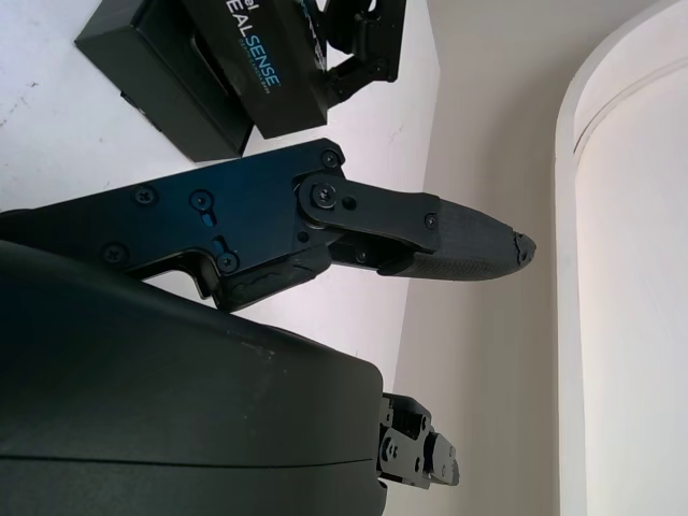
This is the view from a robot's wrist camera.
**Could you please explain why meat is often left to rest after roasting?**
Resting lets the meat hold on to more of its juices when it is sliced.

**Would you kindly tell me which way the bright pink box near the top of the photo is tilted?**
That box is black, not pink.

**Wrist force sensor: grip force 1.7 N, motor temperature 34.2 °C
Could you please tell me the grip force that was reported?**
1.7 N

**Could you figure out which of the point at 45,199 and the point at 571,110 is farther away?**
The point at 571,110 is the farther one.

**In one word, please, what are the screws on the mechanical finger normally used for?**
Fastening

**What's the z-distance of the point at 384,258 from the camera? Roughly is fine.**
Maybe 109 mm.

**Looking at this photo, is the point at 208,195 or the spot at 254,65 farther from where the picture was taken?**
That would be the spot at 254,65.

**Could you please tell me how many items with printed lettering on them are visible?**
Just one

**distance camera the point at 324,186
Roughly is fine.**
Approximately 91 mm.

